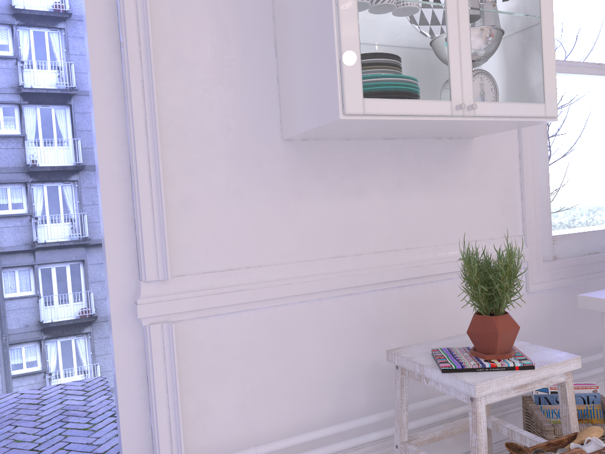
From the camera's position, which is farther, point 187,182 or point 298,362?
point 298,362

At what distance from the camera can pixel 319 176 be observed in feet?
5.85

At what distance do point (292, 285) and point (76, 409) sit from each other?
1.80 m

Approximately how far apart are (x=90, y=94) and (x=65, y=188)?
3.23 metres

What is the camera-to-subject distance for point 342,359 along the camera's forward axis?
6.01 ft

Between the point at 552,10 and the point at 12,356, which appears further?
the point at 12,356

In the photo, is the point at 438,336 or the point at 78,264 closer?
the point at 438,336

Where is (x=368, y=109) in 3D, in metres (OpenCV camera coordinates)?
(0.18, -0.31, 1.40)

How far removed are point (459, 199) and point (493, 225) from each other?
201mm

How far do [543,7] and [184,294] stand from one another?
57.0 inches

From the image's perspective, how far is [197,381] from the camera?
1613mm

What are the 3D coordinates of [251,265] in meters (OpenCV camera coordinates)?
(-0.16, 0.12, 1.68)

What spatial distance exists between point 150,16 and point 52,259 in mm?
3481

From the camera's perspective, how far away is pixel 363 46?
4.56ft

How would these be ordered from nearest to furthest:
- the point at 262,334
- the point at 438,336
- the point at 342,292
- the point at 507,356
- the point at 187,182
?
the point at 507,356
the point at 187,182
the point at 262,334
the point at 342,292
the point at 438,336

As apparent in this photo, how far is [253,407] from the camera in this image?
169 cm

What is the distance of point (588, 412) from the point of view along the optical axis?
1.82 metres

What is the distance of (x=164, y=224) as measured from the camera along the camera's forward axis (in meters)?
1.52

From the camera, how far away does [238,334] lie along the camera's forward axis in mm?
1667

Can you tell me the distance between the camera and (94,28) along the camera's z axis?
1.52 metres

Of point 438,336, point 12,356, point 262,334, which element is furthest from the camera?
point 12,356

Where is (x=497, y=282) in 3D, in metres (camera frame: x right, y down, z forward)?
(0.54, 0.15, 1.45)

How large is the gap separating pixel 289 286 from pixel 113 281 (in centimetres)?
54
